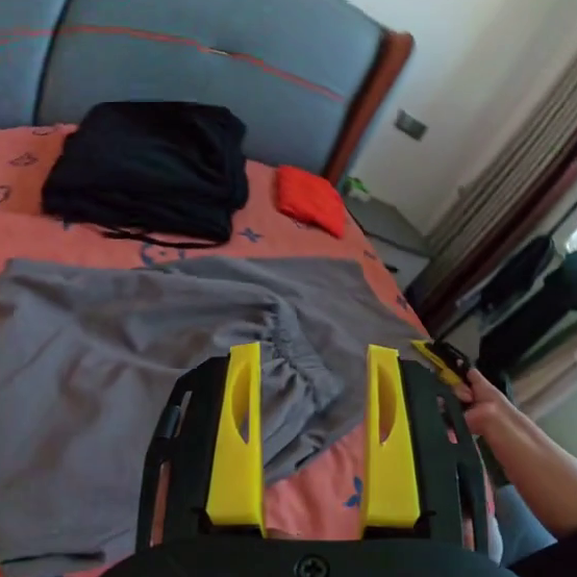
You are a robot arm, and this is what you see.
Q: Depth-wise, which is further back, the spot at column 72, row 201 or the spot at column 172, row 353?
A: the spot at column 72, row 201
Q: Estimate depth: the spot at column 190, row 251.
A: 49.6 cm
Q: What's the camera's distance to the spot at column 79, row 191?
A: 40.2 cm
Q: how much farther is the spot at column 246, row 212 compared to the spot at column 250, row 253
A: 11.1 cm
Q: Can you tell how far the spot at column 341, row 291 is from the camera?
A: 58.4 cm
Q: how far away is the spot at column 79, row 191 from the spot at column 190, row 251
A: 21.7 cm
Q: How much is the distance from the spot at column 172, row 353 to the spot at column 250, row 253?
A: 30.4 cm
